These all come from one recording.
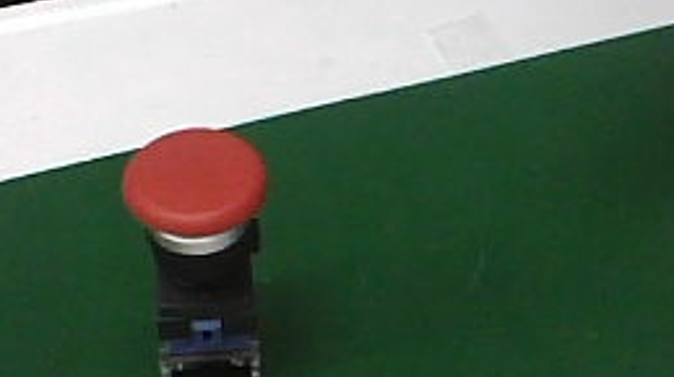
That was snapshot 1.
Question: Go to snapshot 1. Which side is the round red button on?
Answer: left

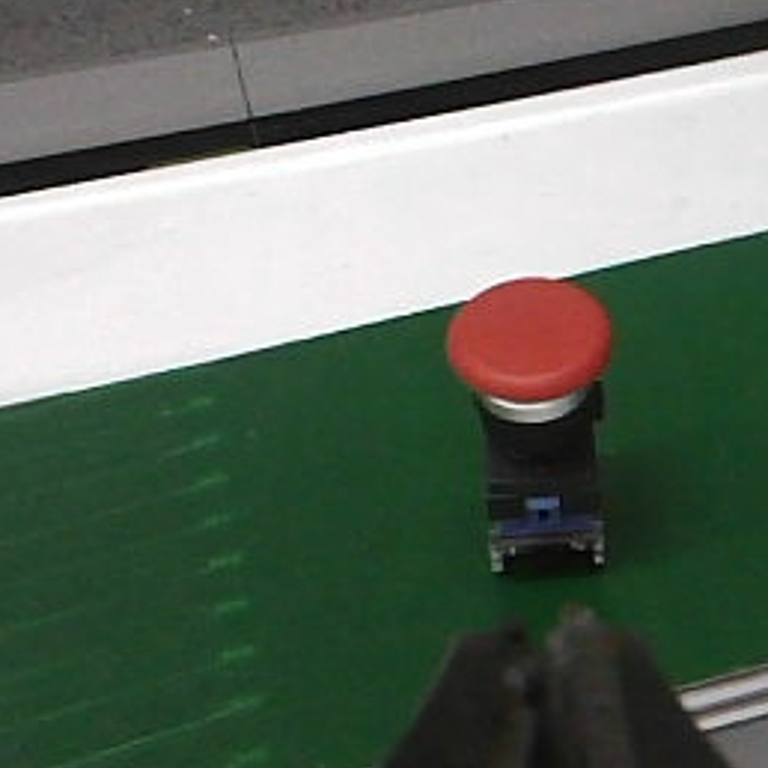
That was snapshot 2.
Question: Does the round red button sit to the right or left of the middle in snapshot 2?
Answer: right

